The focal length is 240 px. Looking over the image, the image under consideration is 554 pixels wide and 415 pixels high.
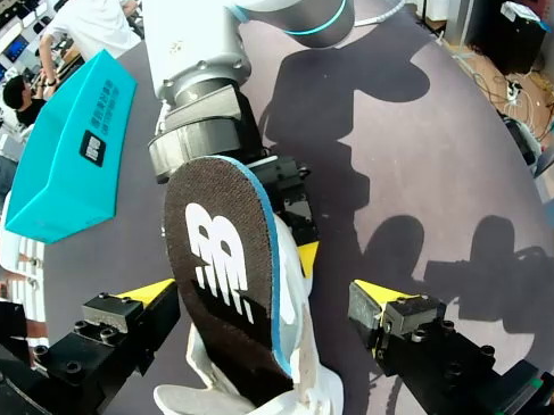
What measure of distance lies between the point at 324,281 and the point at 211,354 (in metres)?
0.141

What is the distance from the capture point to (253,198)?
83mm

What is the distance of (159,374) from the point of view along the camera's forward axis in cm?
24.0

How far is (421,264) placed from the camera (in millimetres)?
217

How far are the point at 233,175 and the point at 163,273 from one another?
26.2 centimetres

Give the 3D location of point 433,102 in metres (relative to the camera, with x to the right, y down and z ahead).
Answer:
(0.226, -0.143, 0.265)

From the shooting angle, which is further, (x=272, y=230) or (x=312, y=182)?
(x=312, y=182)

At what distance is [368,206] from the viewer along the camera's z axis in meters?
0.251

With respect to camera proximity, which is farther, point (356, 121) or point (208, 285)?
point (356, 121)

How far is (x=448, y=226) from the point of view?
0.718 feet

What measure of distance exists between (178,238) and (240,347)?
6.8 cm

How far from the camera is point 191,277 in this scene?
0.364 feet

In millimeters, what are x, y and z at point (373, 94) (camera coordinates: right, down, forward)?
(138, -155, 292)

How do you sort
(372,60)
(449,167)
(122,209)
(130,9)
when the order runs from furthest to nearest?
1. (130,9)
2. (122,209)
3. (372,60)
4. (449,167)

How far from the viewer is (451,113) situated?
0.254 m

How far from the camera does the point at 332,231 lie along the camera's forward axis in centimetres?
25.3

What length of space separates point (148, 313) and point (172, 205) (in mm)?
49

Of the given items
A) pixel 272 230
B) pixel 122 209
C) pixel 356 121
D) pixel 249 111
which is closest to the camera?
pixel 272 230

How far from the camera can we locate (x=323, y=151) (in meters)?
0.284

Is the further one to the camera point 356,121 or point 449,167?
point 356,121

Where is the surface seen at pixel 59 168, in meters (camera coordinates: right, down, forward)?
(-0.310, -0.050, 0.236)

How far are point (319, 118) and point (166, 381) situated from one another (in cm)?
41.2

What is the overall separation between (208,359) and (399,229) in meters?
0.218
